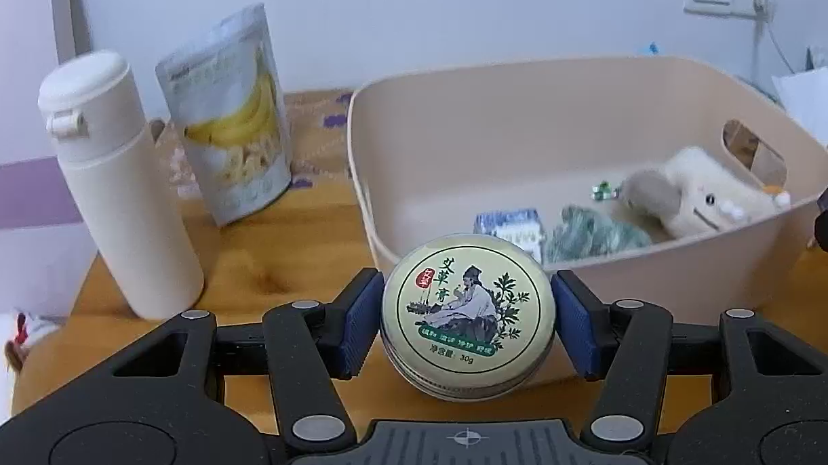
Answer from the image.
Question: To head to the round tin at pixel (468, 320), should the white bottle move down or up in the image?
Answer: down

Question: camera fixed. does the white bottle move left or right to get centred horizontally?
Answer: right

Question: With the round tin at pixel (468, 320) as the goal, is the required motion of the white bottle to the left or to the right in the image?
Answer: right

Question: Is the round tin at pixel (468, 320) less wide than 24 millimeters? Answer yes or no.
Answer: no

